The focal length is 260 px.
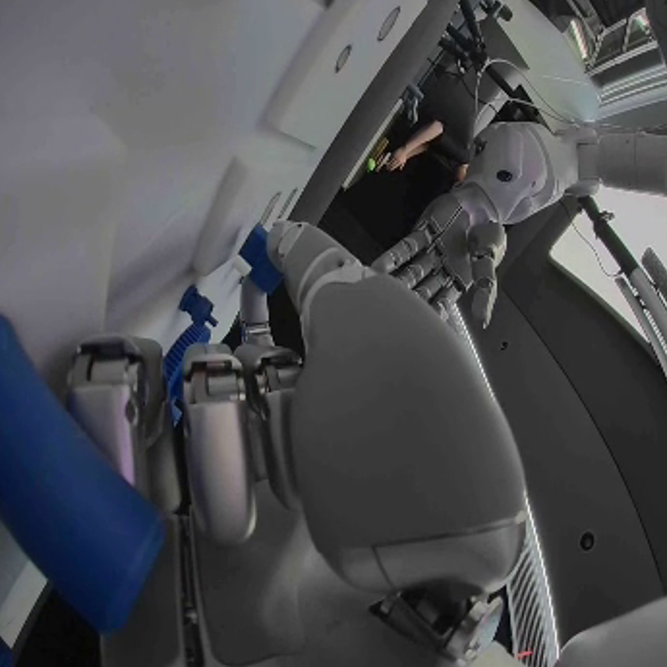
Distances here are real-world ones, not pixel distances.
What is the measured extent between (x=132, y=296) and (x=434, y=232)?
30.2 cm

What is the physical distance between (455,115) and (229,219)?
1650mm

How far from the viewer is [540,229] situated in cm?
215.2

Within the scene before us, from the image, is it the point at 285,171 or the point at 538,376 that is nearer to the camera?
the point at 285,171

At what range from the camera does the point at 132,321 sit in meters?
0.09

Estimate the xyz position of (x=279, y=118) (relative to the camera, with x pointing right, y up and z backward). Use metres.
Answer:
(-0.022, 0.072, -0.093)

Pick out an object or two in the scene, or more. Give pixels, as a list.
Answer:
- blue cylinder (39,464)

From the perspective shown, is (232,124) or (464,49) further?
(464,49)

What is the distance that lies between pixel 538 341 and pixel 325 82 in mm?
2367

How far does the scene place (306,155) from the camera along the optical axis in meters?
0.17

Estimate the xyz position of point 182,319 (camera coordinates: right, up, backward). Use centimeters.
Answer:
(-9.4, 0.6, -14.5)

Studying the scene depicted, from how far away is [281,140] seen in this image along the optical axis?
12.0 cm

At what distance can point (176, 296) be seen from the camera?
11.8cm

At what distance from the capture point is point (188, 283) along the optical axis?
12.4 cm

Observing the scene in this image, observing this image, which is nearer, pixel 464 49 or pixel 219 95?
pixel 219 95

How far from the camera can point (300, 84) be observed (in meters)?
0.09

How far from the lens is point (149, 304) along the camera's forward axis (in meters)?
0.09

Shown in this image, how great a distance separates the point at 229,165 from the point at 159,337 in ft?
0.28
